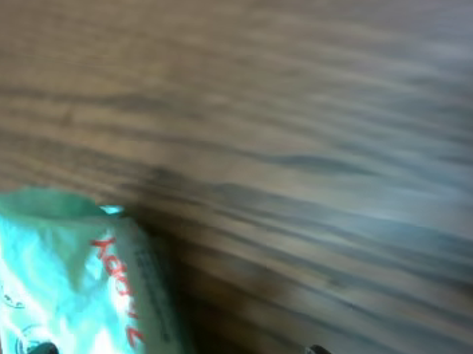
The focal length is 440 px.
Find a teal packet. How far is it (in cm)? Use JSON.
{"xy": [81, 286], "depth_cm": 13.1}
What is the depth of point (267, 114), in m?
0.136
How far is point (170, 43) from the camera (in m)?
0.155
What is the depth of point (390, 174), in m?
0.117
